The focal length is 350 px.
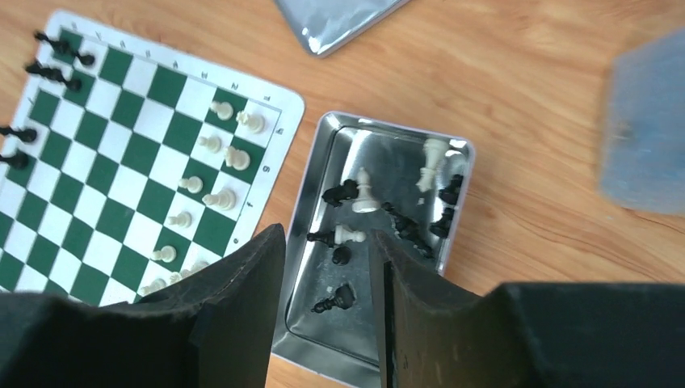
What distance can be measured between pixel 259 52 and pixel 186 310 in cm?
31.7

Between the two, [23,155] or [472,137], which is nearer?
[472,137]

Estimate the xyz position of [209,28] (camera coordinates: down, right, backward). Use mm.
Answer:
(-165, -131, -348)

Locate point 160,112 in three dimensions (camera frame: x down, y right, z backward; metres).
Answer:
(-0.081, -0.184, -0.354)

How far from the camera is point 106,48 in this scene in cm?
37.7

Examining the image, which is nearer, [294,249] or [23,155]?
[294,249]

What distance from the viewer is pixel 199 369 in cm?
6.0

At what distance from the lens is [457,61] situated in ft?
0.95

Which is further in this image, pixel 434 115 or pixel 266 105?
pixel 266 105

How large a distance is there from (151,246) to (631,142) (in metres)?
0.41

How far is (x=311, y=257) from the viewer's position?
0.999 ft

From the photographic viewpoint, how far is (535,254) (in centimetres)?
26.7

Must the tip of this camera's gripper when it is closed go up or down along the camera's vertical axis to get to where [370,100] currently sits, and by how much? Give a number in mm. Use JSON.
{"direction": "up", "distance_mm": 98}

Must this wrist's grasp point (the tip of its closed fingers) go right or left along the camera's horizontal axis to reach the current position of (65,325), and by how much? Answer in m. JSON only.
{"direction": "left", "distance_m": 0.021}

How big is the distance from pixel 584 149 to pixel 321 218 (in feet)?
0.70

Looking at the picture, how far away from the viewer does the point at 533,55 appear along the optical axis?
276 mm

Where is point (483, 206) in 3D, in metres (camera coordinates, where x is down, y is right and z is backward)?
(0.012, 0.116, -0.278)

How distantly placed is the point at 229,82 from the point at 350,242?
194mm

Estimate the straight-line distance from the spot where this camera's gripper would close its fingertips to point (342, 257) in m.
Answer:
0.15

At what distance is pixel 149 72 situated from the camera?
36.1cm

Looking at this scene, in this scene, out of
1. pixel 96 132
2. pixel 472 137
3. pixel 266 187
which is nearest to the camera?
pixel 472 137

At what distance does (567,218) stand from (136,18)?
45.8 centimetres

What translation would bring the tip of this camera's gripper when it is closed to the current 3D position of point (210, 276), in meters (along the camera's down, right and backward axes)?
(0.004, -0.028, 0.057)

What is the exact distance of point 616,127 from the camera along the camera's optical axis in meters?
0.23

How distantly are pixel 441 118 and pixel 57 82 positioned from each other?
42.2cm

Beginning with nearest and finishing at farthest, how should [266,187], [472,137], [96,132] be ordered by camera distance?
[472,137] < [266,187] < [96,132]

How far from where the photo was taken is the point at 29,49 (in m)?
0.41
